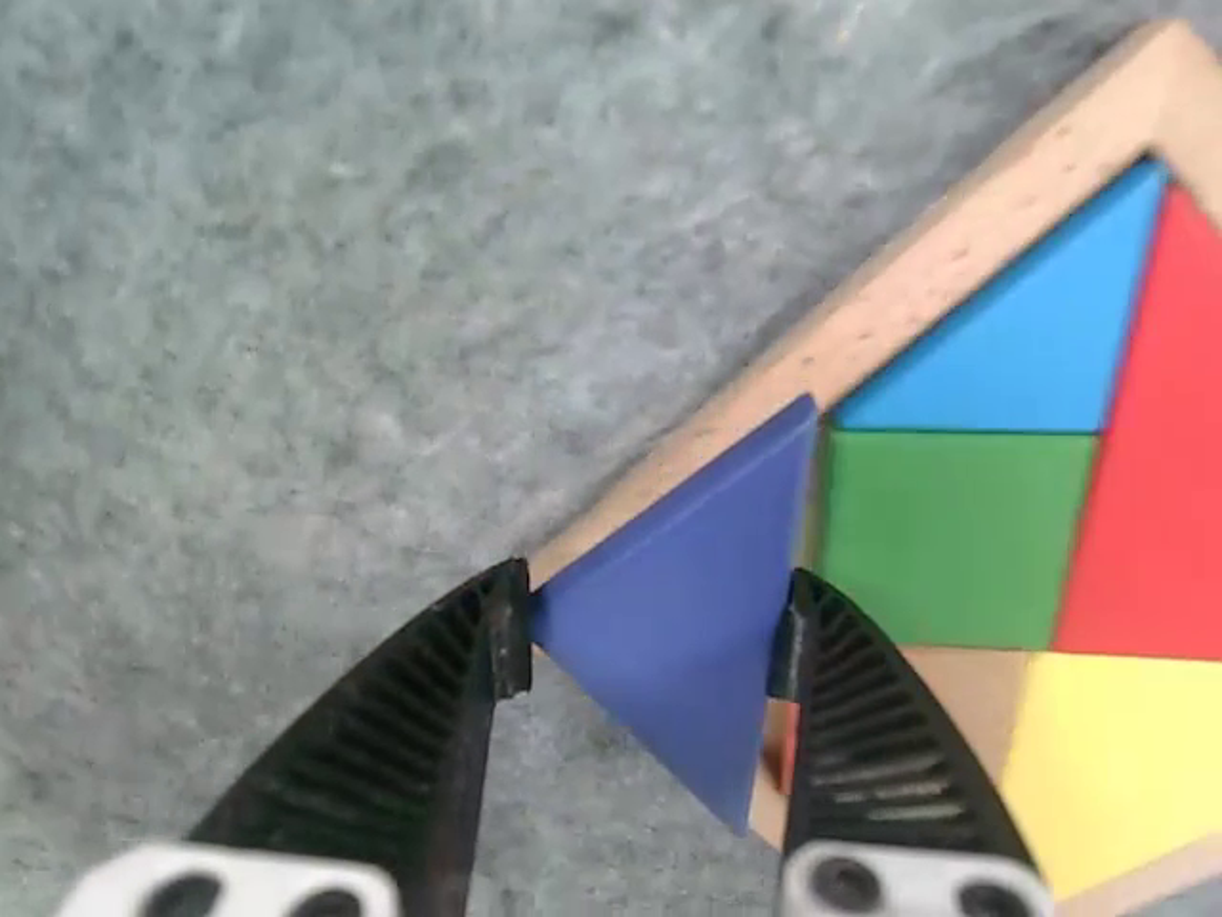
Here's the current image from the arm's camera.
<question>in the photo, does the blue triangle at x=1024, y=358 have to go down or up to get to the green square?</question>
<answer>Down.</answer>
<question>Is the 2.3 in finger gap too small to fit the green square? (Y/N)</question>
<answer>N.</answer>
